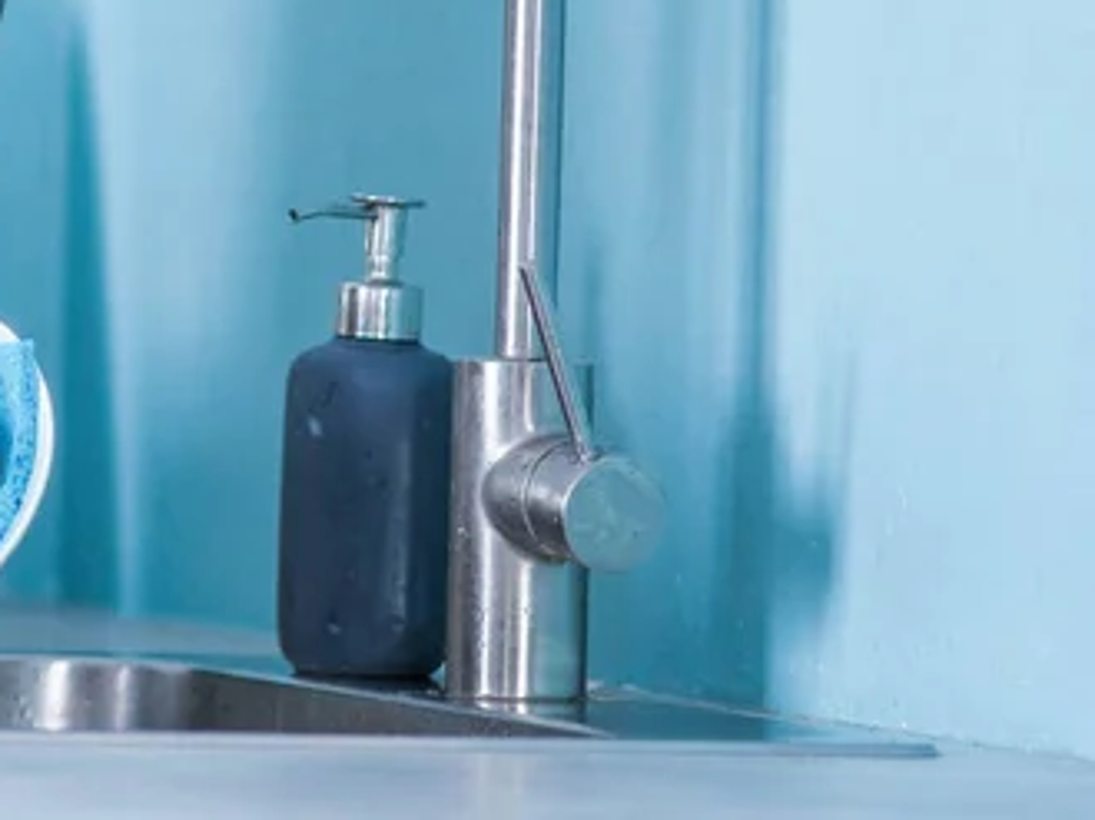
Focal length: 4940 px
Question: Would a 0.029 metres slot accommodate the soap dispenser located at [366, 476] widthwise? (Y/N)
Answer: N

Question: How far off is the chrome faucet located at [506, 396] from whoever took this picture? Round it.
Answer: The distance between the camera and the chrome faucet located at [506, 396] comes out to 1.8 metres.

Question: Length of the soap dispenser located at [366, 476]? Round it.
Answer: From one end to the other, the soap dispenser located at [366, 476] is roughly 0.2 metres.

